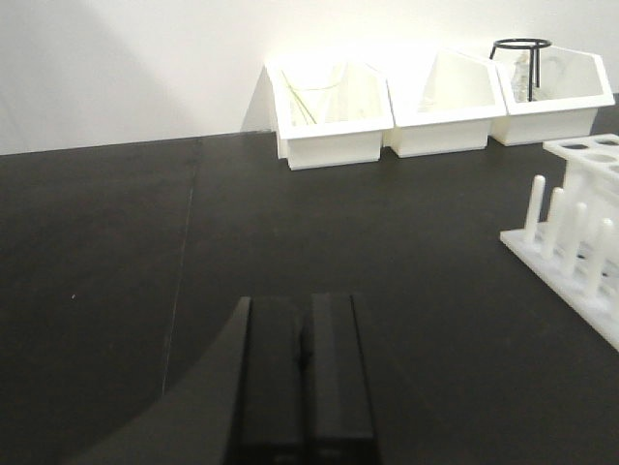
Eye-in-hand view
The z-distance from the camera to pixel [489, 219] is 52 centimetres.
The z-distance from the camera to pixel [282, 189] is 62 centimetres.
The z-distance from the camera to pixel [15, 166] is 76 centimetres.
